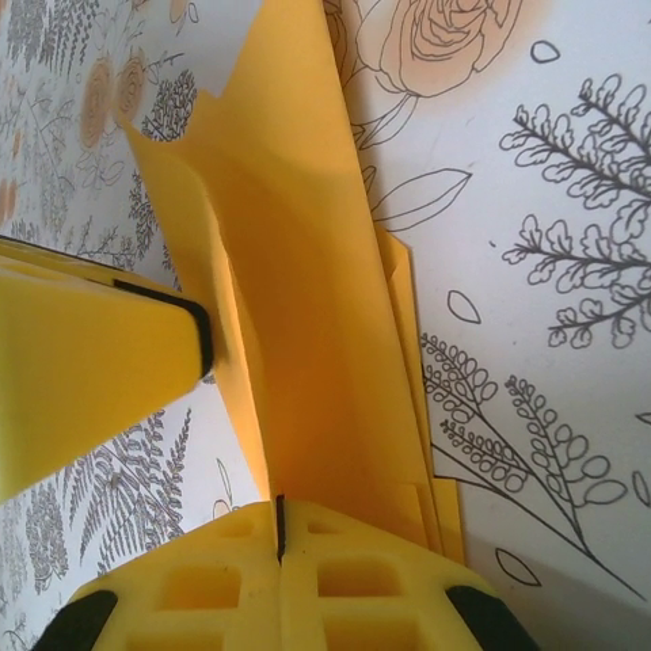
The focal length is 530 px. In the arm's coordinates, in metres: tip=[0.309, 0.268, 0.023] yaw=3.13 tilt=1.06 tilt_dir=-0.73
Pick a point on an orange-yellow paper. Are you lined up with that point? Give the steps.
Orange-yellow paper: pixel (259, 200)
Going straight down, the gripper lands at: (330, 518)
Offset right in the picture ≈ -0.012 m
Offset up in the picture ≈ 0.066 m
Picture right, in the arm's axes = (cos(yaw), sin(yaw)) = (cos(3.13), sin(3.13)) = (-1.000, 0.012)
Picture up, in the arm's axes = (-sin(yaw), cos(yaw)) = (-0.012, -1.000)
Move = offset right · picture right + offset up · picture up = -0.012 · (-1.000, 0.012) + 0.066 · (-0.012, -1.000) = (0.011, -0.066) m
New position = tip + move = (0.309, 0.268) + (0.011, -0.066) = (0.320, 0.202) m
Length of the move = √(0.011² + (-0.066)²) = 0.067 m
Lined up (within 0.02 m)? 0.067 ≥ 0.02, so no
